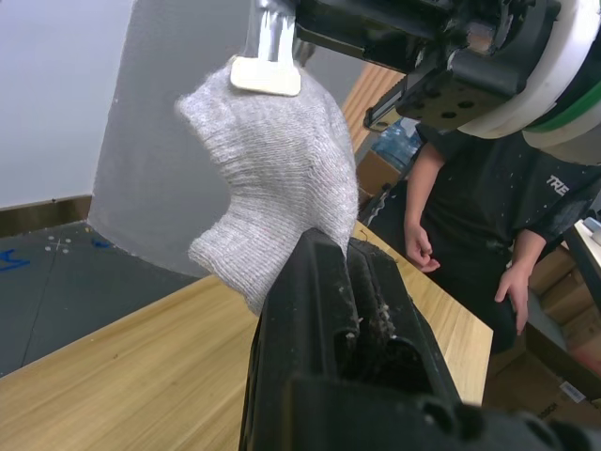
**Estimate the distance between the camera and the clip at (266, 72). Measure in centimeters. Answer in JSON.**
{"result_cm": 10.4}

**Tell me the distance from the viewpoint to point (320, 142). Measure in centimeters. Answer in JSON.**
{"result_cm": 9.6}

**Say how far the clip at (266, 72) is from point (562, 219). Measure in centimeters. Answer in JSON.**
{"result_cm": 102.9}

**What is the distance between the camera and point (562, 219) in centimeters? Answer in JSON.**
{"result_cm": 89.6}

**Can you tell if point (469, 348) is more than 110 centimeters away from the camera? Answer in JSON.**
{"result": false}

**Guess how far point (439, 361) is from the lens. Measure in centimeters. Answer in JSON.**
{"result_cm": 6.1}

